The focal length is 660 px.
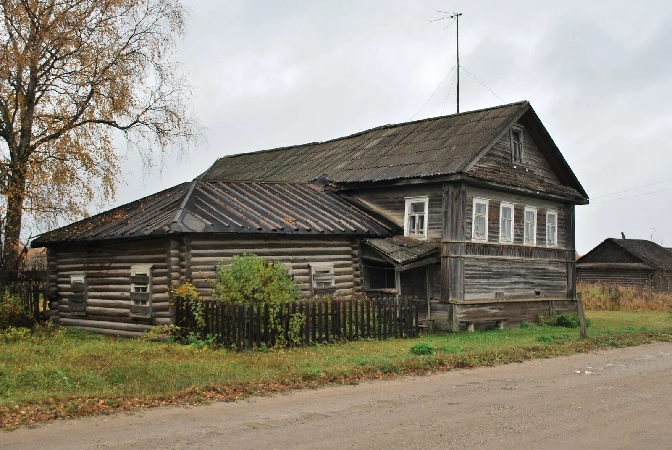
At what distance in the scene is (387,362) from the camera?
41.4 ft

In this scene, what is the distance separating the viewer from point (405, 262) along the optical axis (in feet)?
65.9

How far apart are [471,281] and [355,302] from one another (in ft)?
20.6

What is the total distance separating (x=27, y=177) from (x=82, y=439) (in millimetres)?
15110

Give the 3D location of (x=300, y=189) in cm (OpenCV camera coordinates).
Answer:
(-129, -132, 2419)

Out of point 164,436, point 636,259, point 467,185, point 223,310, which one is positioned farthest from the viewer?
point 636,259

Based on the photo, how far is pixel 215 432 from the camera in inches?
309

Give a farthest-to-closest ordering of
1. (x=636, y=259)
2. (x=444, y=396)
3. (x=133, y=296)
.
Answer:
(x=636, y=259) > (x=133, y=296) > (x=444, y=396)

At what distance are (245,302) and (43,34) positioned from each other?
1213cm

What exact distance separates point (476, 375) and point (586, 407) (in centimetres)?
312

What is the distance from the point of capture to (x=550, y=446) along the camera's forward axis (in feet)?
23.8

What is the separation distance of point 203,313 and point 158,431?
830 cm

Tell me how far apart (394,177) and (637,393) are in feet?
44.6

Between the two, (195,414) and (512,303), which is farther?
(512,303)

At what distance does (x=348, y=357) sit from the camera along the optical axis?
13602 millimetres

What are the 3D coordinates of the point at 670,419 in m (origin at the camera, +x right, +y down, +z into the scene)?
(4.41, 2.56, 8.66)

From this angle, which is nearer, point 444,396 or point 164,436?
point 164,436

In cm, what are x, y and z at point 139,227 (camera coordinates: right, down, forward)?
(-539, 6, 1800)

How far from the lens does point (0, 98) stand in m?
21.3

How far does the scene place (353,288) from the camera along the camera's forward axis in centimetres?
2134

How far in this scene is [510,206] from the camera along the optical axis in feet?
79.7

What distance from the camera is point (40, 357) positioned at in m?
13.7
